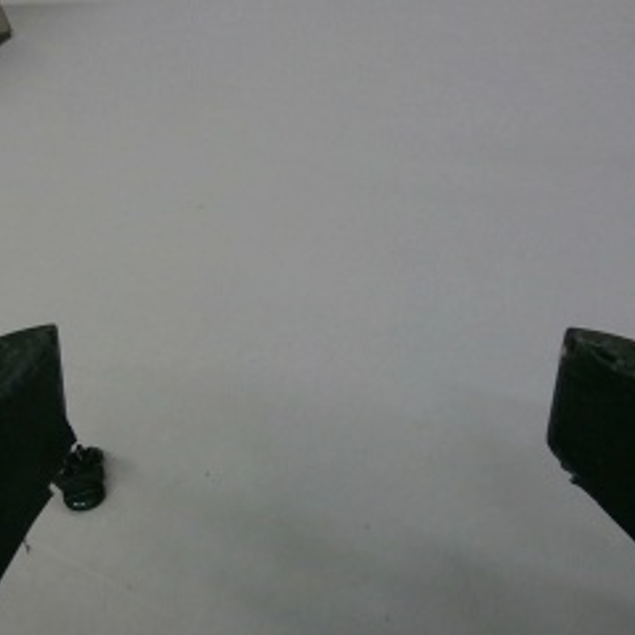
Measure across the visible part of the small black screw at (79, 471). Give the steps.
Real span ≈ 1.5 cm
Opposite edges: (79, 445), (79, 509)
Span in pixels = 509 − 445 = 64 px
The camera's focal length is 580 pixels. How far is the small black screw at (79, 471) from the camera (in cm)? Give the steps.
Distance from the camera = focal length × real span / span in pixels = 580 × 1.5 / 64 = 13.6 cm
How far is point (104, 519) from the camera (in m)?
0.140
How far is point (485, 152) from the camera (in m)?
0.207
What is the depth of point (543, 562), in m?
0.117
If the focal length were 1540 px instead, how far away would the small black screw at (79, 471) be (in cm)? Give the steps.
Distance from the camera = focal length × real span / span in pixels = 1540 × 1.5 / 64 = 36.1 cm
